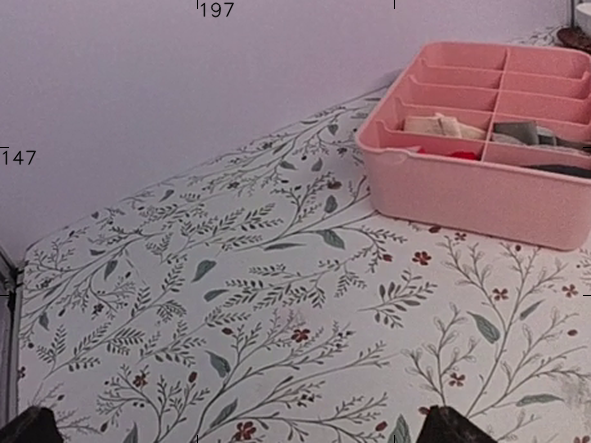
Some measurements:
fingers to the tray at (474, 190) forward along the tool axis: 246 millimeters.
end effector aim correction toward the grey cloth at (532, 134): Right 284 millimeters, then up 5 millimeters.
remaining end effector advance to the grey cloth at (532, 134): 294 millimeters.
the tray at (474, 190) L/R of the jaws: Right.
